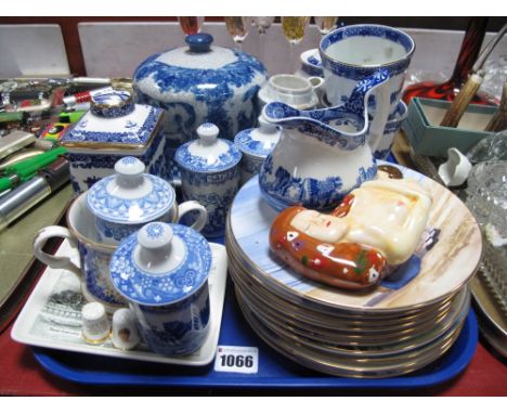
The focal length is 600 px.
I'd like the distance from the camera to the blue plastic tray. 0.547 m
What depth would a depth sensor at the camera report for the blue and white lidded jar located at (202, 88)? 0.682 m
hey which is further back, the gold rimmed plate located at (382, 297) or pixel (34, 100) Pixel (34, 100)
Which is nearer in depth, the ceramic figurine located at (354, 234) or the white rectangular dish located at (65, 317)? The ceramic figurine
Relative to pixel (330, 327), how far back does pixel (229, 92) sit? 0.203 m
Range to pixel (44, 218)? 0.704 m
